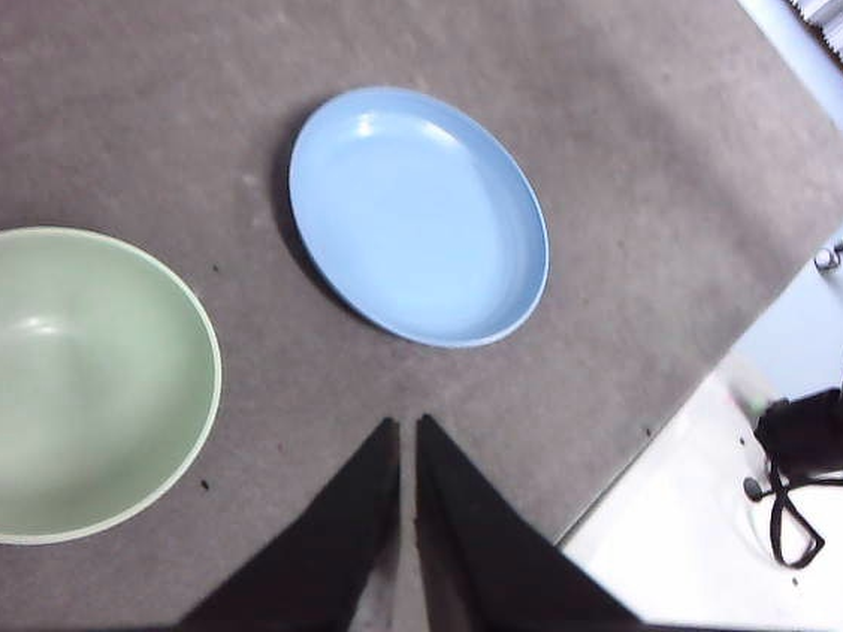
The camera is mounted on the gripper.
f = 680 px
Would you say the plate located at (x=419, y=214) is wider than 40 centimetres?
no

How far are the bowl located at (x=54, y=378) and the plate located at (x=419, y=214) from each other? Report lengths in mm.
~254 millimetres

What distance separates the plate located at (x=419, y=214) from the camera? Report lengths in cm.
~48.6 centimetres

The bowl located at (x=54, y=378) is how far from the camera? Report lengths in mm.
~339 millimetres

